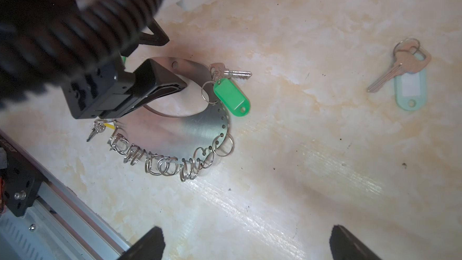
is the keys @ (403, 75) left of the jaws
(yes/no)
No
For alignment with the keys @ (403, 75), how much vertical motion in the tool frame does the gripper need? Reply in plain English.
Move 61 mm up.
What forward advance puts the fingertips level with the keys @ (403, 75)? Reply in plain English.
Something like 102 mm.
